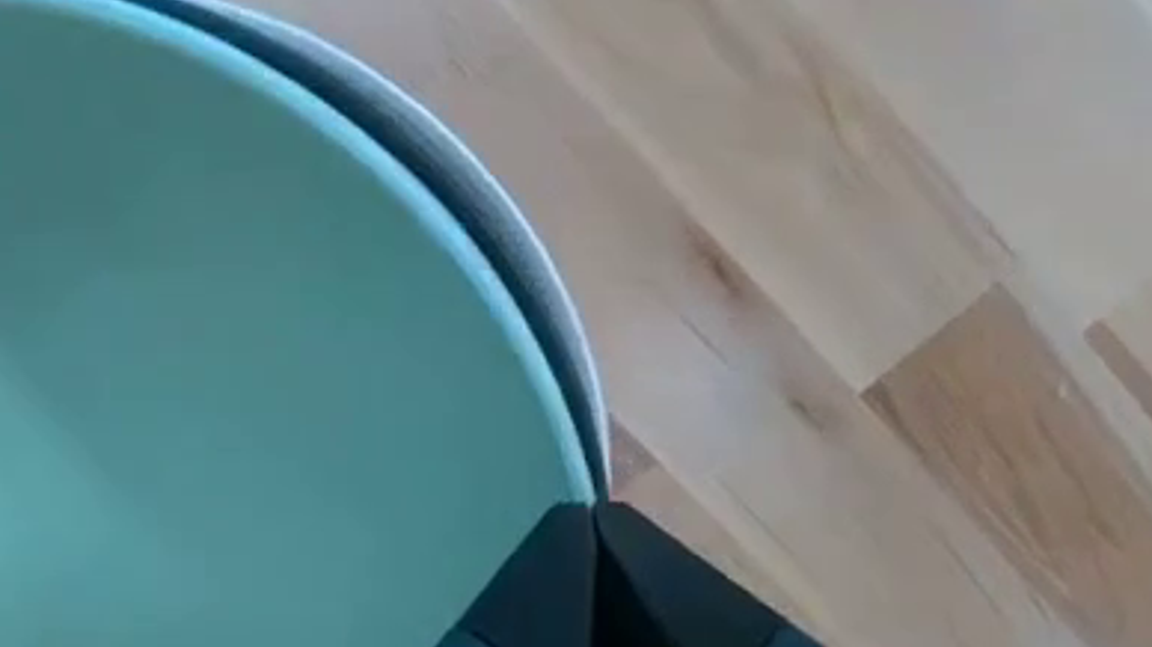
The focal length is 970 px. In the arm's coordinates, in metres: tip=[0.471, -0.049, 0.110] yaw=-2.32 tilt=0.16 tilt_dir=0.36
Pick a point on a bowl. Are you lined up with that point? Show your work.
Bowl: at (63, 446)
Going straight down, the gripper lands at: (629, 314)
Error right in the image ≈ -0.094 m
Error up in the image ≈ -0.010 m
Image right, in the arm's axes = (cos(yaw), sin(yaw)) = (cos(-2.32), sin(-2.32)) = (-0.681, -0.732)
Image up, in the arm's axes = (-sin(yaw), cos(yaw)) = (0.732, -0.681)
Move = error right × image right + error up × image up = -0.094 × (-0.681, -0.732) + (-0.010) × (0.732, -0.681) = (0.057, 0.076) m
Target = tip + move = (0.471, -0.049) + (0.057, 0.076) = (0.528, 0.027) m
Distance to move = √(0.057² + 0.076²) = 0.095 m
Lined up (within 0.02 m)? 0.095 ≥ 0.02, so no
